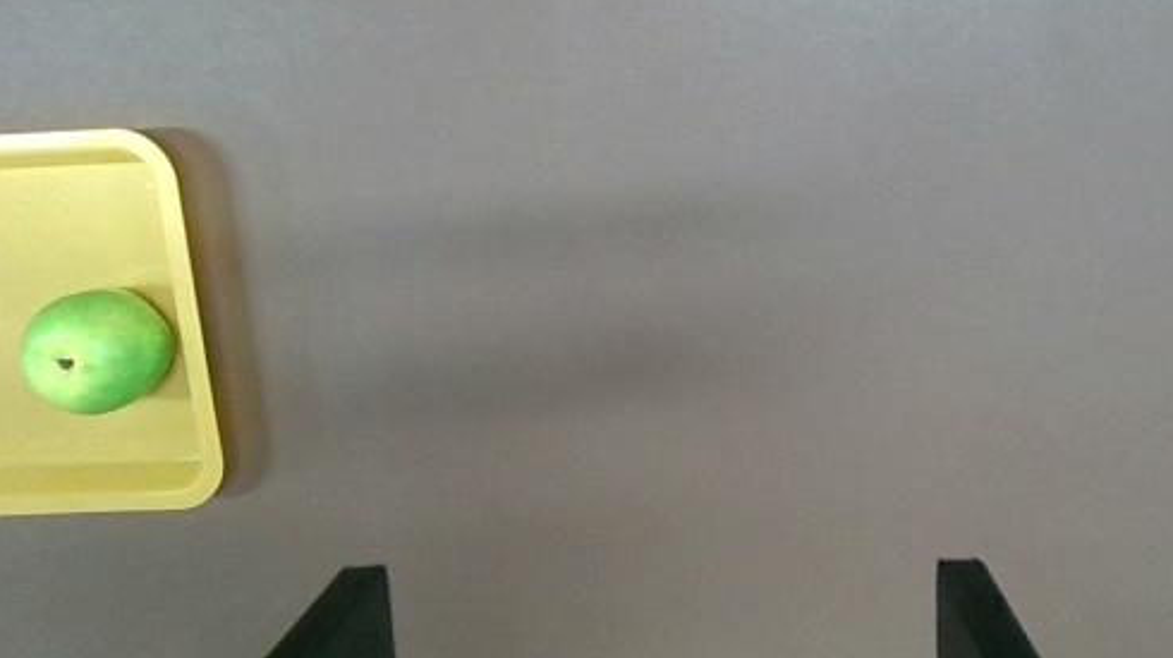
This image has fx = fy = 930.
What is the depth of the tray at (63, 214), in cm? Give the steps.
Real size ~ 26.5 cm
Opposite edges: (78, 133), (89, 511)
Apparent size = sqrt((89 - 78)**2 + (511 - 133)**2) = 378 px
Depth = focal length * real size / apparent size = 930 * 26.5 / 378 = 65.2 cm
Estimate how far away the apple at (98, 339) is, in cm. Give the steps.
Real size ~ 7.9 cm
Opposite edges: (98, 290), (98, 412)
Apparent size = 412 - 290 = 122 px
Depth = focal length * real size / apparent size = 930 * 7.9 / 122 = 60.2 cm
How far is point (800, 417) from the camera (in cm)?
63.1
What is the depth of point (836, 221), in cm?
60.3
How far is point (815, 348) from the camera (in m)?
0.621
